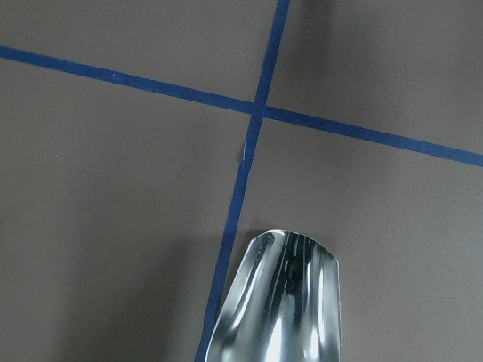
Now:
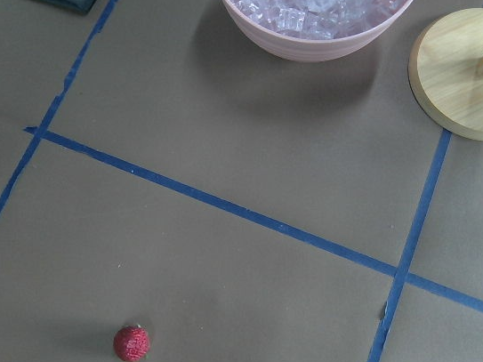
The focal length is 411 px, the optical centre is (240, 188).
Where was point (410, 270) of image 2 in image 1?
[268, 104]
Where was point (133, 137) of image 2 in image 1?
out of view
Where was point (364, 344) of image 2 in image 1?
[223, 192]
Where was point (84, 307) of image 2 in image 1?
out of view
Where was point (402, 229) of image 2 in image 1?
[255, 58]
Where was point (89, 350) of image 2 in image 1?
out of view
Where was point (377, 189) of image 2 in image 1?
[222, 15]
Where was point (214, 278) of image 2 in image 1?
[44, 148]
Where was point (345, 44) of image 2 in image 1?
out of view
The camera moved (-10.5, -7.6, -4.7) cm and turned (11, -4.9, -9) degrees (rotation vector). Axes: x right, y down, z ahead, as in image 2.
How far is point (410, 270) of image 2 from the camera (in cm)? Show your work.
Same point in image 1: (268, 104)
Lens distortion: small
Without the rotation = (268, 104) rotated by (-11, 4.9, 9) degrees = (309, 191)
Shift in x = 309 − 410 = -101 px
Pixels from centre = 309 − 240 = 69 px
Depth = (focal length × move right − pixels from centre × move ahead) / shift = (411 × (-10.5) − 69 × (-4.7)) / (-101) = (-4315.5 − (-324.3)) / (-101) = -3991.2 / (-101) = 39.5 cm
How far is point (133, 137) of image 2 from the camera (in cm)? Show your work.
Same point in image 1: out of view, so can't triangulate
Depth ≈ 43.5 cm
